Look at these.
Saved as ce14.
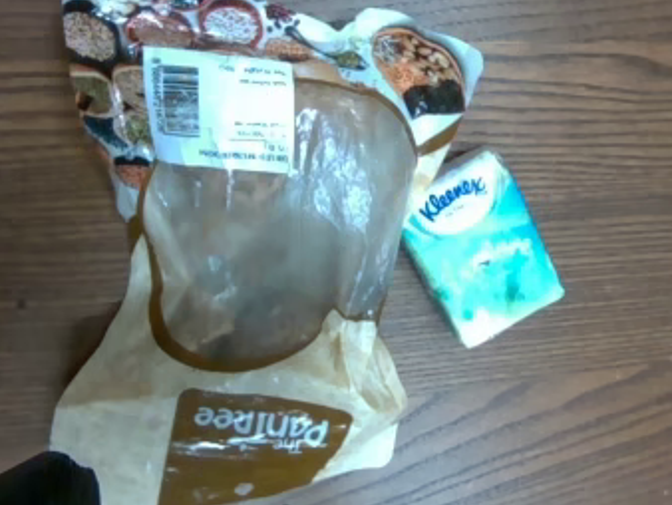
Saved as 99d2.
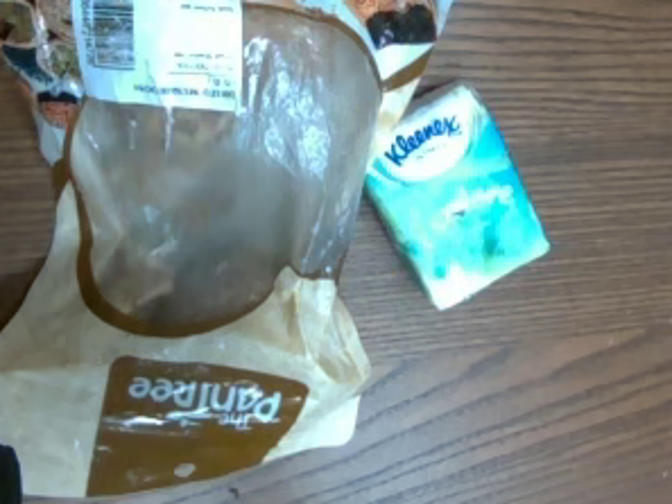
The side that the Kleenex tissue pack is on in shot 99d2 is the right.
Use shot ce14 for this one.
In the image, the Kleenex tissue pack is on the right.
